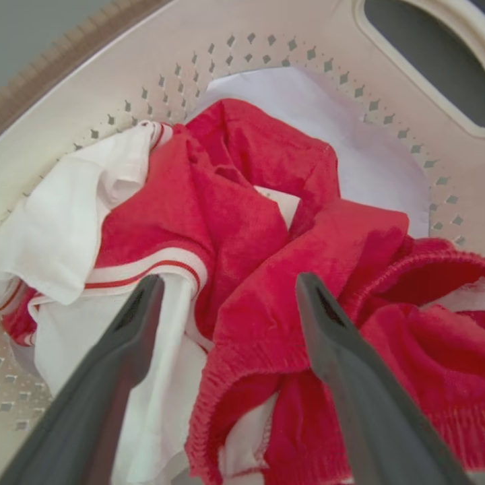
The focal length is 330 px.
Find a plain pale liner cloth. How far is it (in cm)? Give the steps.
Position in the image: (370, 154)
Edge pixels: (230, 76), (429, 192)
Size in pixels = √((429 - 230)² + (192 - 76)²) = 230 px
Actual size ≈ 15.9 cm
Distance = focal length × actual size / size in pixels = 330 × 15.9 / 230 = 22.8 cm
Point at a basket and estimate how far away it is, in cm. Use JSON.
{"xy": [264, 27], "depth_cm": 20.2}
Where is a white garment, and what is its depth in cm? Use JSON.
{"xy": [61, 221], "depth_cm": 17.4}
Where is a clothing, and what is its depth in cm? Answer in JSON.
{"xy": [230, 221], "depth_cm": 17.5}
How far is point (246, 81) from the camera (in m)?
0.239
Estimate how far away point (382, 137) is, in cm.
21.3
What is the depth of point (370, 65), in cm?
18.6
